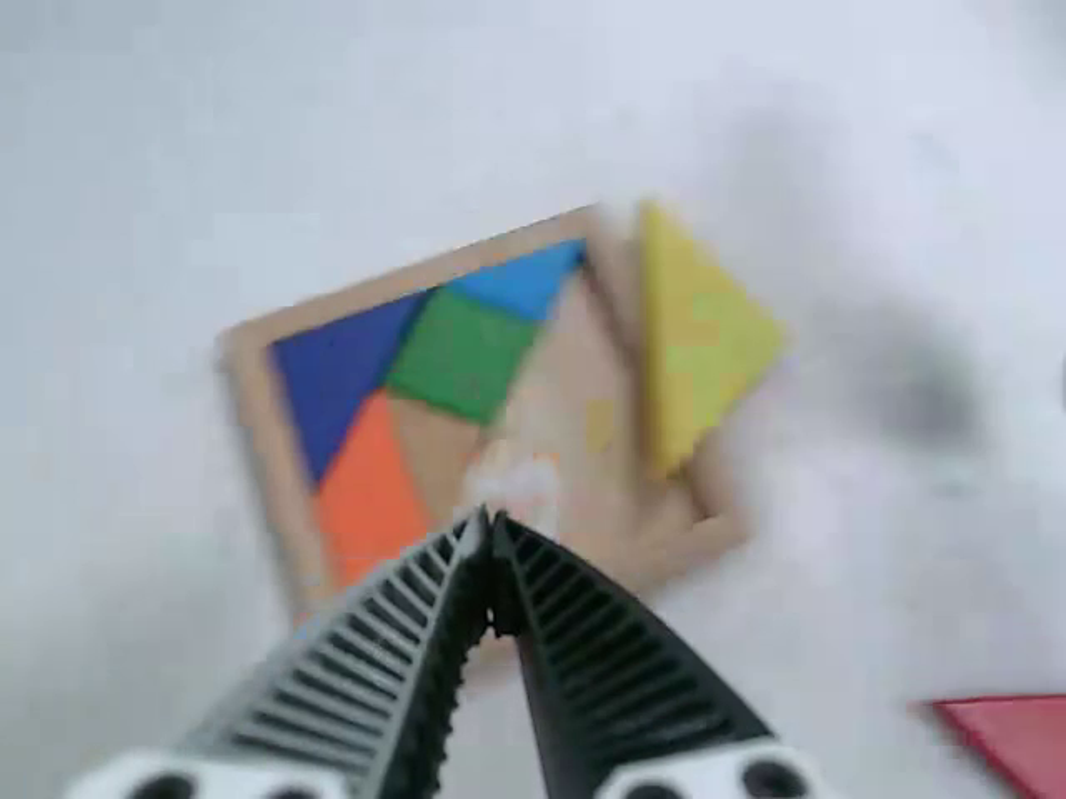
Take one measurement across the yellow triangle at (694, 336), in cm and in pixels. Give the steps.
Physical size ≈ 4.6 cm
Edge pixels: (644, 338), (783, 334)
Size in pixels = √((783 − 644)² + (338 − 334)²) = 139 px
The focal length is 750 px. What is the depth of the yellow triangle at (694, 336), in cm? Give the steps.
Distance from the camera = focal length × physical size / size in pixels = 750 × 4.6 / 139 = 24.8 cm
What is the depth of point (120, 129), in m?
0.25
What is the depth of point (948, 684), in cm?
21.5
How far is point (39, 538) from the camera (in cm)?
20.6
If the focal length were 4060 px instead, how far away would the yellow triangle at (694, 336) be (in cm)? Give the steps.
Distance from the camera = focal length × physical size / size in pixels = 4060 × 4.6 / 139 = 134.4 cm
